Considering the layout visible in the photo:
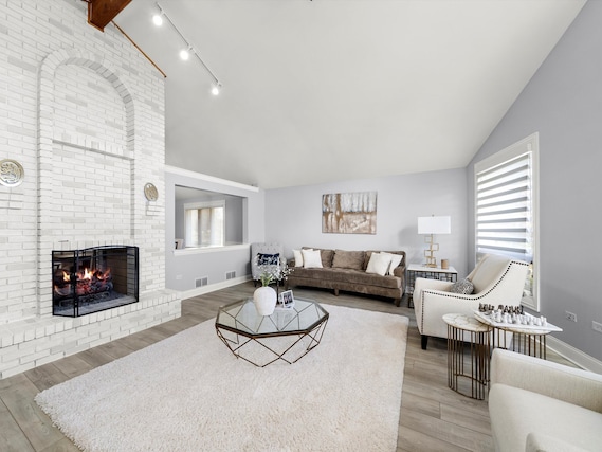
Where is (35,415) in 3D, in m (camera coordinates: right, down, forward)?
(-1.75, 1.24, 1.59)

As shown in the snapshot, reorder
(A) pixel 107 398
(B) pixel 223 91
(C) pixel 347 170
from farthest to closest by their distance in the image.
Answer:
(C) pixel 347 170 > (B) pixel 223 91 > (A) pixel 107 398

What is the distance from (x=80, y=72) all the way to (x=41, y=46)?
40 centimetres

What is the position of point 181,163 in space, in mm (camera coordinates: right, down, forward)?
(-2661, -1377, 5526)

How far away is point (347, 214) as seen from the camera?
5529 mm

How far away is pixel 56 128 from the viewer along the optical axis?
262 centimetres

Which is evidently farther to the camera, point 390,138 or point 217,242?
point 217,242

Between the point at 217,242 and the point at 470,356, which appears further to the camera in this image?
the point at 217,242

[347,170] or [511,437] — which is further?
[347,170]

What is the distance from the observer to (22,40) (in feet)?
7.66

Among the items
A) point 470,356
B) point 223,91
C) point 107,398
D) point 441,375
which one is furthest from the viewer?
point 223,91

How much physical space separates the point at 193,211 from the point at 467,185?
22.7ft

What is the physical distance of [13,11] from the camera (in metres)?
2.29

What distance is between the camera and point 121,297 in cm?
311

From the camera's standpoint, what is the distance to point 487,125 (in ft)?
12.3

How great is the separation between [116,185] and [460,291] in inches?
164

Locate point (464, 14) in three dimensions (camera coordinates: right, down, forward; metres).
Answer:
(1.55, -2.02, 2.55)

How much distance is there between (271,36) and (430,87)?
6.63 ft

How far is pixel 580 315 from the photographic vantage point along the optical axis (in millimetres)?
2390

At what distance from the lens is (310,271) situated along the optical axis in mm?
4928

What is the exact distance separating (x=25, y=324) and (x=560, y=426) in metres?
3.75

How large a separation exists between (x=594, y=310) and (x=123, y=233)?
4.81 meters

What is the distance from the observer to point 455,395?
6.44 feet
